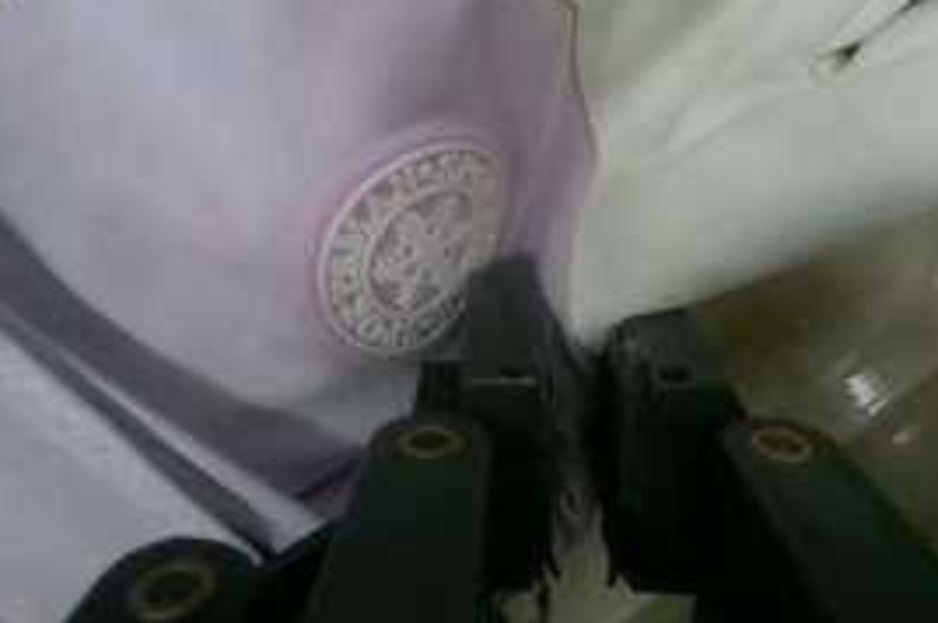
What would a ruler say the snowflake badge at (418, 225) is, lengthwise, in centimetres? 2.8 cm, roughly.
